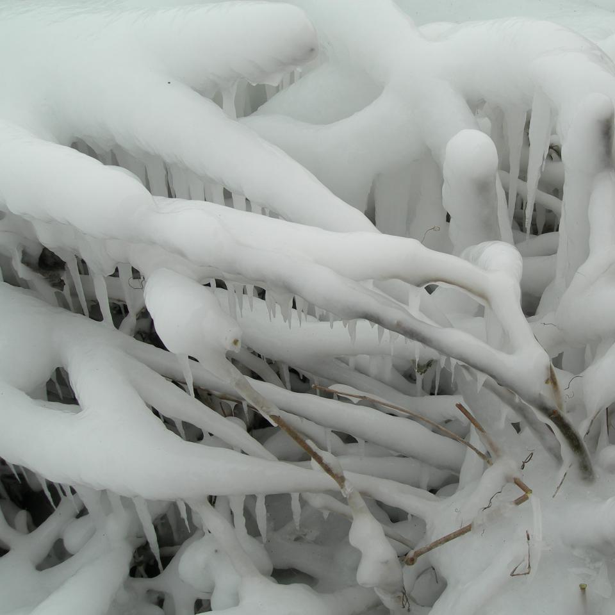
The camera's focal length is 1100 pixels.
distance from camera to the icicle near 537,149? 1802 millimeters
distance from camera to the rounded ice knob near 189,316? 1420 millimeters
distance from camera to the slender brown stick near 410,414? 1690 millimeters
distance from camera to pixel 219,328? 1423 millimeters
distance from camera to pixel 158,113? 1675 millimeters
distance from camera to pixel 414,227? 1967 millimeters
